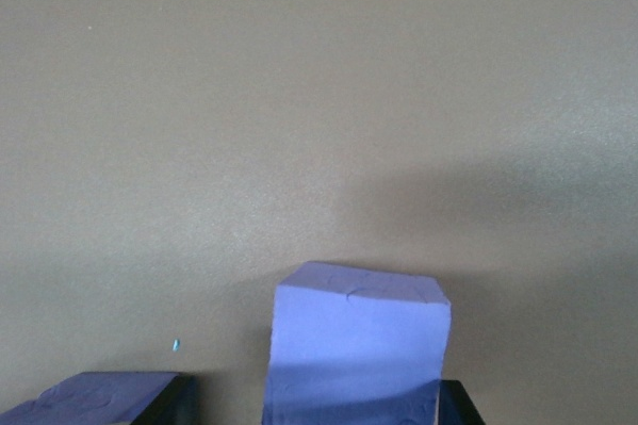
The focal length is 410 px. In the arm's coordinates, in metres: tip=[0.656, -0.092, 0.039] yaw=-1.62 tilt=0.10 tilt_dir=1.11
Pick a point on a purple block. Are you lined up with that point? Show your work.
Purple block: pixel (358, 363)
Going straight down, the gripper lands at: (318, 400)
Error right in the picture ≈ 0.017 m
Error up in the picture ≈ 0.022 m
Picture right, in the arm's axes = (cos(yaw), sin(yaw)) = (cos(-1.62), sin(-1.62)) = (-0.049, -0.999)
Picture up, in the arm's axes = (-sin(yaw), cos(yaw)) = (0.999, -0.049)
Move = error right × picture right + error up × picture up = 0.017 × (-0.049, -0.999) + 0.022 × (0.999, -0.049) = (0.021, -0.018) m
New position = tip + move = (0.656, -0.092) + (0.021, -0.018) = (0.677, -0.110) m
Length of the move = √(0.021² + (-0.018)²) = 0.028 m
Lined up (within 0.02 m)? 0.028 ≥ 0.02, so no
